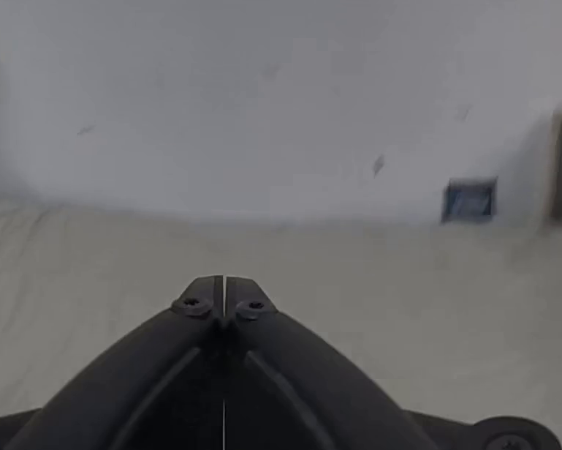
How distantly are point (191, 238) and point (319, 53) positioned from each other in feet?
2.163

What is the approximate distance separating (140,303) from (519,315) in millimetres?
663

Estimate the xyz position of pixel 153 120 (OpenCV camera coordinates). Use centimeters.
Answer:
(-41.2, -32.7, 126.0)

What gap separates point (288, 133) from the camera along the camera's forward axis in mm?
1248

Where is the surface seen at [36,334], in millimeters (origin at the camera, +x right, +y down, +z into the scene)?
(-366, 194, 573)

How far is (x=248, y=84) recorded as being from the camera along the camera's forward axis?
1211 millimetres

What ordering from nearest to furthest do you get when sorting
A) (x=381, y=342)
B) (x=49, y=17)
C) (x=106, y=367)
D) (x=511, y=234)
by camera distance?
(x=106, y=367)
(x=381, y=342)
(x=511, y=234)
(x=49, y=17)

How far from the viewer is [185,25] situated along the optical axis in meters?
1.165

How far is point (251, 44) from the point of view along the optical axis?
3.854 ft

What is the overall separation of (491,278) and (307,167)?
2.144ft

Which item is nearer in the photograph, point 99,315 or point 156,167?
point 99,315

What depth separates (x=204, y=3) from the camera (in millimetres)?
1141

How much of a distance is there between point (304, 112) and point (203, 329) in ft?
3.921

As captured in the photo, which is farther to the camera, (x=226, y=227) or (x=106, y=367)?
(x=226, y=227)

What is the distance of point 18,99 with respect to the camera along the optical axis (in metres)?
1.274

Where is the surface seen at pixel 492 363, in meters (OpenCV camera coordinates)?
(0.306, 0.218, 0.556)

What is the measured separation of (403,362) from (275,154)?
824mm

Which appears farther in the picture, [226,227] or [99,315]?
[226,227]

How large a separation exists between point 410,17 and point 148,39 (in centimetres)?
84.4

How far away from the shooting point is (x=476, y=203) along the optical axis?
1.277m

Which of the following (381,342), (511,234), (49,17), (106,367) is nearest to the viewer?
(106,367)

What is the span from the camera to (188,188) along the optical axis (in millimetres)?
1314

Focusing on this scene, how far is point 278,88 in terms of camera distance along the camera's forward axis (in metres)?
1.211
